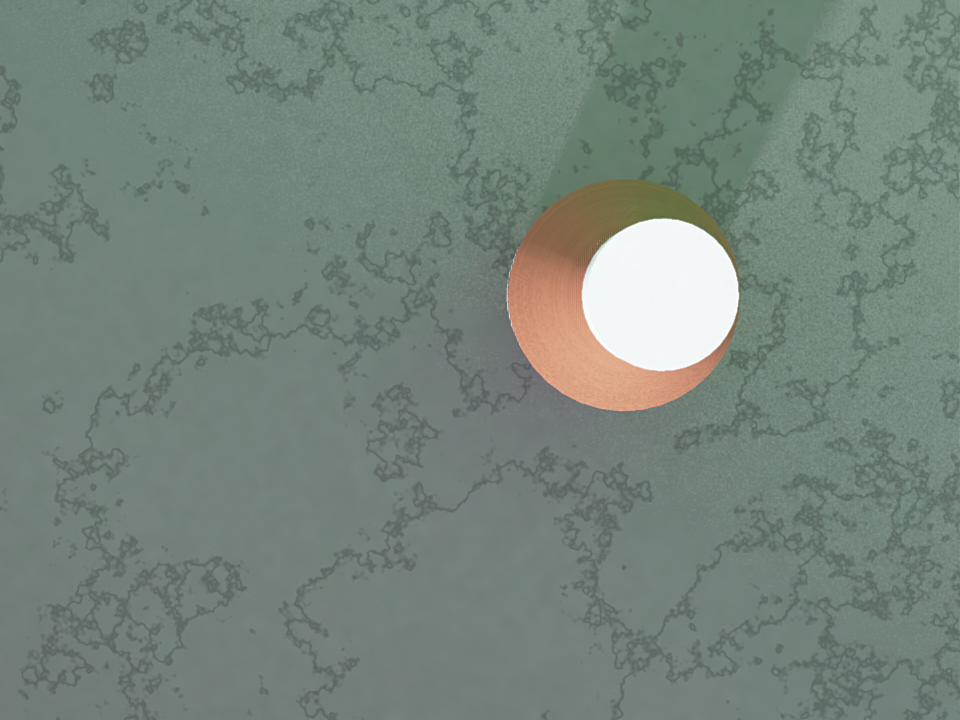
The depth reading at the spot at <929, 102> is 21 inches.
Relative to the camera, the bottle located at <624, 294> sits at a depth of 12 inches.
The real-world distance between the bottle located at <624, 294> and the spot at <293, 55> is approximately 10 inches.
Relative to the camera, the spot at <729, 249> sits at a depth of 16 inches.
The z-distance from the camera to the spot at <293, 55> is 21 inches.
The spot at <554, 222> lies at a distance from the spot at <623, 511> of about 7 inches.
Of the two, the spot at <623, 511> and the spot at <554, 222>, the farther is the spot at <623, 511>.
